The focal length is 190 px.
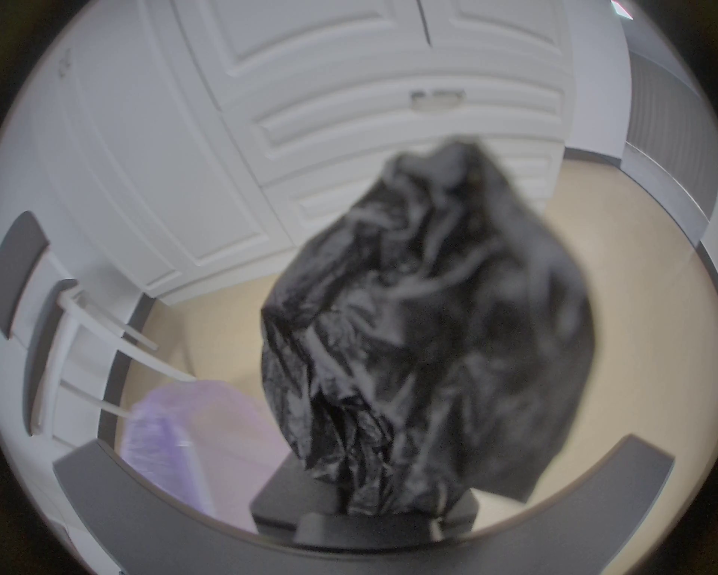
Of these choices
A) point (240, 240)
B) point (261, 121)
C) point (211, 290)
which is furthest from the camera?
point (211, 290)

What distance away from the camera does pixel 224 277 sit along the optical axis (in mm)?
585

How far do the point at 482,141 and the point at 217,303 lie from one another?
89.2 cm

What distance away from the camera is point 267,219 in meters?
0.437

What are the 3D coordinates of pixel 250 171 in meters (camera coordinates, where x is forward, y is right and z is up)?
(0.339, -0.231, 0.247)

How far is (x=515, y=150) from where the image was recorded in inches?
12.40

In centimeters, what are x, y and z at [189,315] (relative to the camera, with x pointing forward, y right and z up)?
(58.7, -64.6, -10.5)

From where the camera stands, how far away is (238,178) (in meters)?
0.346

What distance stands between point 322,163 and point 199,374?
628 mm

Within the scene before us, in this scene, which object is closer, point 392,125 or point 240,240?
point 392,125

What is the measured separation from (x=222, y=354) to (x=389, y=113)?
0.686 meters

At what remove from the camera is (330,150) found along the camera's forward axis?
0.328 m

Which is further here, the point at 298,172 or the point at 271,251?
the point at 271,251

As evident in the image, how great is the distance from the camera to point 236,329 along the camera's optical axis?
1.615 feet

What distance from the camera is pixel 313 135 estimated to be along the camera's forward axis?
30.2 centimetres

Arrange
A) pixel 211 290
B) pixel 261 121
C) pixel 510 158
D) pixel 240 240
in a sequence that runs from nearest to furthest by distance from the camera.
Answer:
pixel 261 121, pixel 510 158, pixel 240 240, pixel 211 290

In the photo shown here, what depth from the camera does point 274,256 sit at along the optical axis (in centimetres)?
54.0

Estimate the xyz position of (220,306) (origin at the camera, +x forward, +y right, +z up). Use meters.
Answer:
(0.572, -0.475, -0.061)

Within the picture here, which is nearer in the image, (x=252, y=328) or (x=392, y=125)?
(x=392, y=125)

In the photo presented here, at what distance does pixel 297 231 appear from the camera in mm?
472

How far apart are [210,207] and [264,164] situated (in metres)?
0.189

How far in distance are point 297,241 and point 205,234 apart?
10.65 inches

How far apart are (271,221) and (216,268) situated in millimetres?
281
